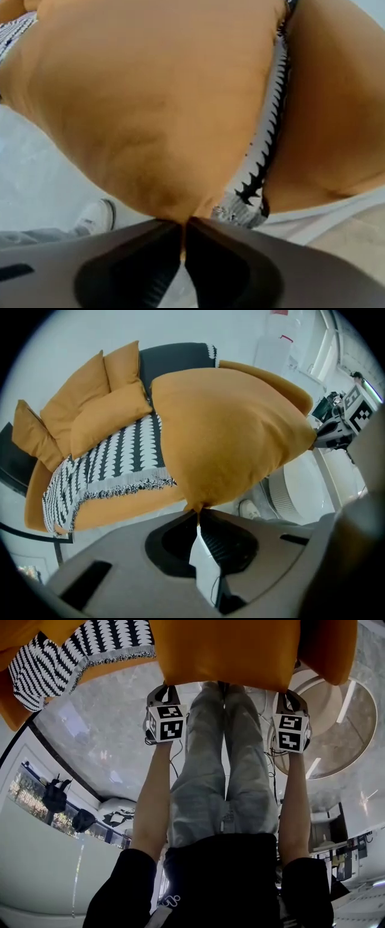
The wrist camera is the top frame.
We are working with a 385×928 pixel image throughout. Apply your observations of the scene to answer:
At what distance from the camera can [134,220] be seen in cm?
48.7

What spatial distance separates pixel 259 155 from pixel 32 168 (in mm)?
902

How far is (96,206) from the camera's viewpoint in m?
0.470

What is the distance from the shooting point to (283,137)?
0.221 meters

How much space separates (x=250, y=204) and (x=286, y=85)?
21.1 cm

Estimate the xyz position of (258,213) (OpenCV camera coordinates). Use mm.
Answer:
(97, 89, 239)

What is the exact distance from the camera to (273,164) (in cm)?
22.3

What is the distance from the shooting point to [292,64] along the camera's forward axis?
257 millimetres

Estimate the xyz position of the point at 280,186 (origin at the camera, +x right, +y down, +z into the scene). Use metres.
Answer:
(0.117, 0.045, 0.213)

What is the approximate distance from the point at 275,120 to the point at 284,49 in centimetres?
19.9

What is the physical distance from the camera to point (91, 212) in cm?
46.2

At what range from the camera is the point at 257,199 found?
0.234 metres

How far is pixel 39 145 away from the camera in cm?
60.7

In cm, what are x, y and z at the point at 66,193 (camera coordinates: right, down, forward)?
(-46.5, 15.8, 53.1)

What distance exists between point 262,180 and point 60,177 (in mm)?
689

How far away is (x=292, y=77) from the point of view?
0.244m
